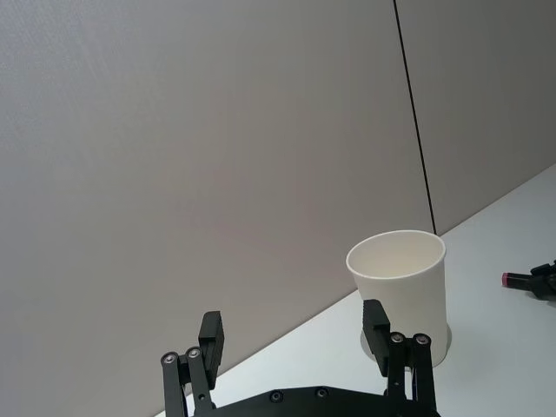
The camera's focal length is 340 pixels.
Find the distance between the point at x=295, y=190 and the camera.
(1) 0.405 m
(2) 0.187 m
(1)
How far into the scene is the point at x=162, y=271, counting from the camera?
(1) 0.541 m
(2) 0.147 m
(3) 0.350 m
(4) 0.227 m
(3)
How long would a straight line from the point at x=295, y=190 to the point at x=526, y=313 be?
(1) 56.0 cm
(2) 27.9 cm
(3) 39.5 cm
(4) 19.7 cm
(2)
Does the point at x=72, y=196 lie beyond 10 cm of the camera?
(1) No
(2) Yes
(2)
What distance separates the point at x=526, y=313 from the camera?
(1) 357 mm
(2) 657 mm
(1)
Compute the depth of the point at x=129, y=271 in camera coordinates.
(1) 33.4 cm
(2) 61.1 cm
(1)
